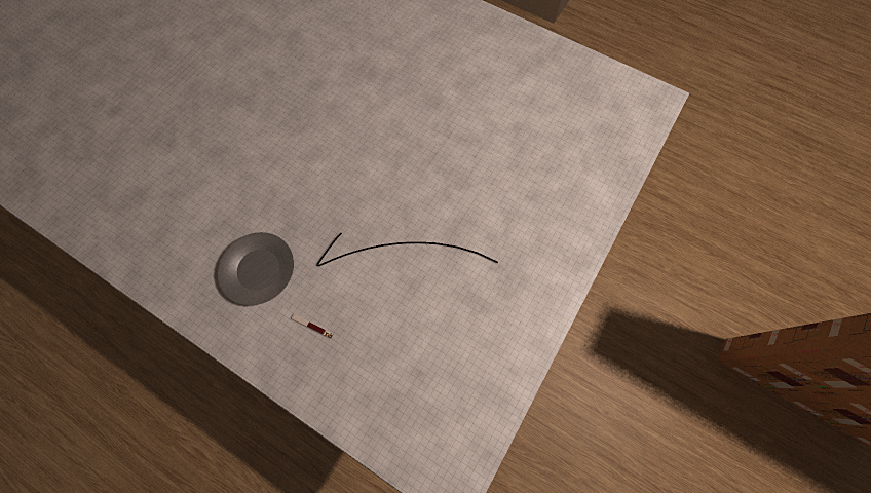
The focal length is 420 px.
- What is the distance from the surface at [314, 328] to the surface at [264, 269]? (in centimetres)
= 18.3
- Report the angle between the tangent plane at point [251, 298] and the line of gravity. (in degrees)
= 70
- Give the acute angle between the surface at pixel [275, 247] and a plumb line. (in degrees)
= 69
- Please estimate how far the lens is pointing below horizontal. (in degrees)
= 71
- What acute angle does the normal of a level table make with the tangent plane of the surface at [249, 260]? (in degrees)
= 89
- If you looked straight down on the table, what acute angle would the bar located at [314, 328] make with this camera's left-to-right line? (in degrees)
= 25
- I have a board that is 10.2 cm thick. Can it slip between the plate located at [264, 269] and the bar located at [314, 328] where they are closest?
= no
